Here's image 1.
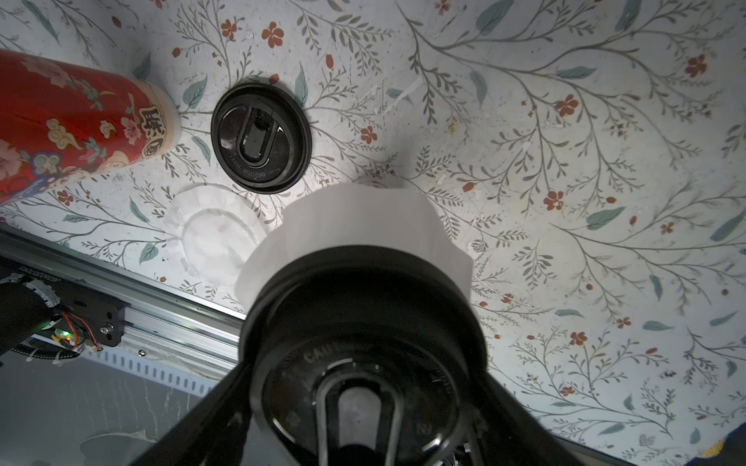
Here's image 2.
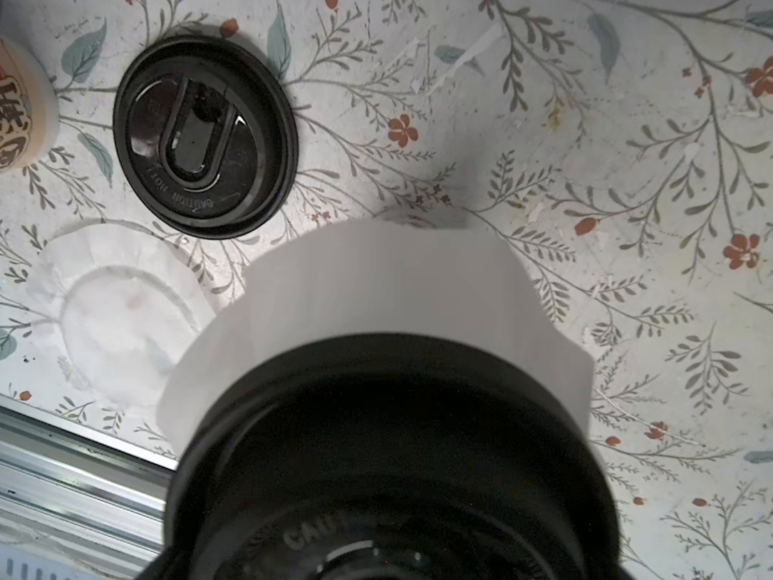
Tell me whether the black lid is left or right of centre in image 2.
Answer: left
